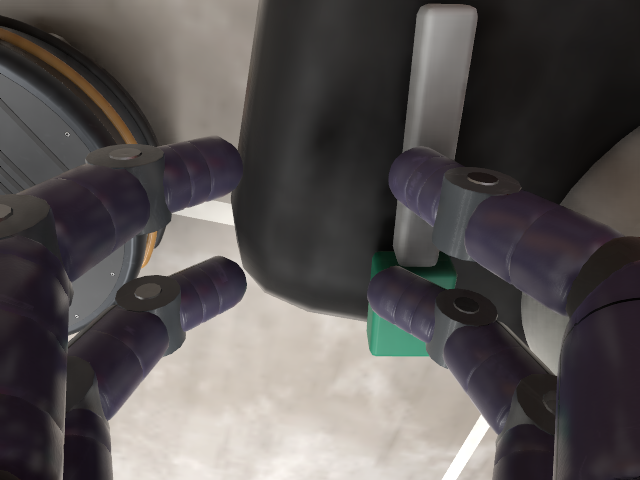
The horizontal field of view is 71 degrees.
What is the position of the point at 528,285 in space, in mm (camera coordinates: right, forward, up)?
(46, 98, -10)

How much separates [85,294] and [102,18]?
0.521 meters

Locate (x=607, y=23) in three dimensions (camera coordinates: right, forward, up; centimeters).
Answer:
(9.3, 14.4, 7.0)

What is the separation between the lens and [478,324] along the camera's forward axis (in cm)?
13.3

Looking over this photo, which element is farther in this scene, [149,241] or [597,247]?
[149,241]

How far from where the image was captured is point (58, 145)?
2.273 feet

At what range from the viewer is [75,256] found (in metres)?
0.091

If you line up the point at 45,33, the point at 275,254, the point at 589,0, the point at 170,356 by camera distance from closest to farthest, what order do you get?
the point at 589,0 → the point at 275,254 → the point at 45,33 → the point at 170,356

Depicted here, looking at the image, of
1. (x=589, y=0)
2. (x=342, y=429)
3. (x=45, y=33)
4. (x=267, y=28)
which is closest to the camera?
(x=589, y=0)

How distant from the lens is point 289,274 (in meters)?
0.199

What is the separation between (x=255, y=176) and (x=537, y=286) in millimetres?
125

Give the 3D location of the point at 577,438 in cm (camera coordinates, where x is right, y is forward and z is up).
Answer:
(3.1, 5.4, -2.4)

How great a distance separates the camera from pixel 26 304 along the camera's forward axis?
0.064 m

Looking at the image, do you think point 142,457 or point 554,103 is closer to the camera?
point 554,103

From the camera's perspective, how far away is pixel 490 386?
11.8 centimetres

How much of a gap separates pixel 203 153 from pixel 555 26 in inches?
4.70

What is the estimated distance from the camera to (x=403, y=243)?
0.166 meters

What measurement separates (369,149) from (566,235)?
0.281 feet

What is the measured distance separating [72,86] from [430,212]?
0.775 m

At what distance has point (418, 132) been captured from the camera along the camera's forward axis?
145 mm

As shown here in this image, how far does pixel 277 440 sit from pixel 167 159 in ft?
4.918

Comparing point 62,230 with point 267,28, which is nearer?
point 62,230

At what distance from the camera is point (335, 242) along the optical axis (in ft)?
0.602
